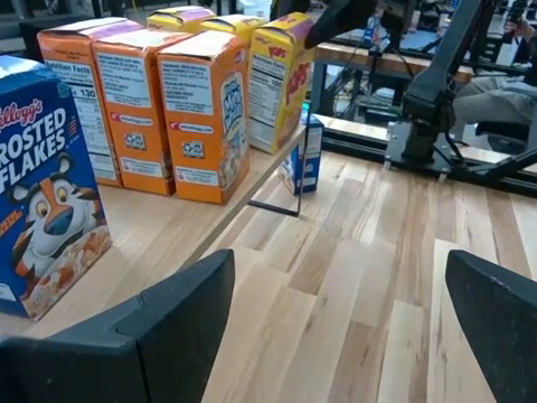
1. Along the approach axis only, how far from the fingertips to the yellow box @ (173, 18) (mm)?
About 292 millimeters
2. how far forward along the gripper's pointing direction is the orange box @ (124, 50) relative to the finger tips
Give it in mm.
About 169 millimeters
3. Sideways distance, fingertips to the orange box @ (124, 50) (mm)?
Left by 139 millimeters
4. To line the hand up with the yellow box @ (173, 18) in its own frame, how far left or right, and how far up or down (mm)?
Left by 145 millimeters, then up by 106 millimeters
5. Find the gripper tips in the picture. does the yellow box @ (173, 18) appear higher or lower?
Higher
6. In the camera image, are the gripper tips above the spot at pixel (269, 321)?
Yes
